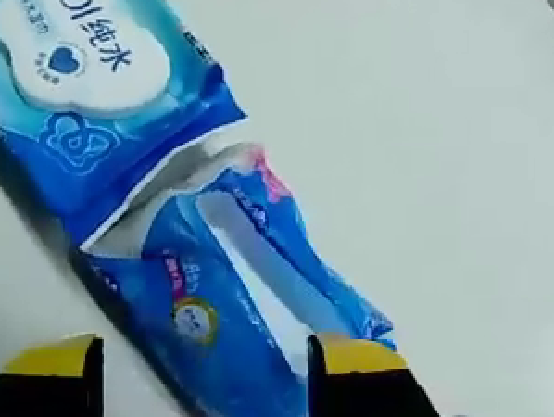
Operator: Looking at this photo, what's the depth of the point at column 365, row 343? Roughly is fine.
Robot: 4 in
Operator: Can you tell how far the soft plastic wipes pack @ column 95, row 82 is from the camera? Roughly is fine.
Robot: 6 in
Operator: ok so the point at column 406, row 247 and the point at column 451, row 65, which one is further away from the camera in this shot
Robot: The point at column 451, row 65
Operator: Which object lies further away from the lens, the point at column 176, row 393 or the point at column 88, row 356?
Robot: The point at column 176, row 393
